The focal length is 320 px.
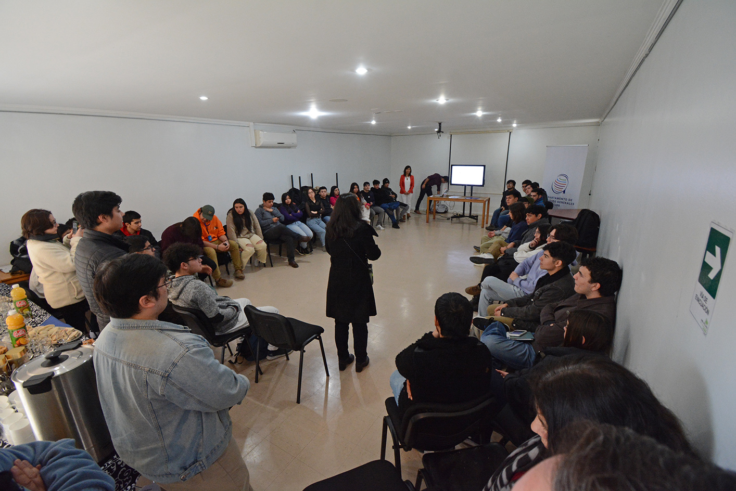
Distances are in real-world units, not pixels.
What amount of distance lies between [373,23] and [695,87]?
1.37 meters

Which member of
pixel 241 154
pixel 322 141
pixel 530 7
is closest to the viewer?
pixel 530 7

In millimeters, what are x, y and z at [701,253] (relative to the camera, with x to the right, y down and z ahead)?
(934, 23, 889)

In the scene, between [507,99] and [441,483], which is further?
[507,99]

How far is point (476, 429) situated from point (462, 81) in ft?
9.53

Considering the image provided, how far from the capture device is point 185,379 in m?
1.04

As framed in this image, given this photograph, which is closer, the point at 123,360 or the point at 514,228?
the point at 123,360

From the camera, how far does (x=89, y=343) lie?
62.9 inches

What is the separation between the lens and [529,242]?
11.6ft

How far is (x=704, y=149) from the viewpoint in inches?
38.4

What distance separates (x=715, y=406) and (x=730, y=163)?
0.58 meters

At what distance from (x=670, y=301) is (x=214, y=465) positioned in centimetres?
176

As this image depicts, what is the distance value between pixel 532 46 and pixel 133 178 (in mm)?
5532

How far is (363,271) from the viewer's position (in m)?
2.35

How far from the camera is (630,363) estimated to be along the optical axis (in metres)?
1.54

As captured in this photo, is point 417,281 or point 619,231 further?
point 417,281

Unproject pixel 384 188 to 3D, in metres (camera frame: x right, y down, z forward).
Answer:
(0.46, -1.56, 8.68)

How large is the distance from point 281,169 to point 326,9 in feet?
20.9

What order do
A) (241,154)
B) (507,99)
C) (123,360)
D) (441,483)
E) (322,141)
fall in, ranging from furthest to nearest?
(322,141) → (241,154) → (507,99) → (441,483) → (123,360)

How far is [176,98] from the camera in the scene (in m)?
3.67

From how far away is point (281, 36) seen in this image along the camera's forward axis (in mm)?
1798

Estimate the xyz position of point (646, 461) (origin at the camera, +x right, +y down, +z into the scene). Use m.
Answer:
(0.35, 0.27, 0.40)

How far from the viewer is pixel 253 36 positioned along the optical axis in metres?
1.79
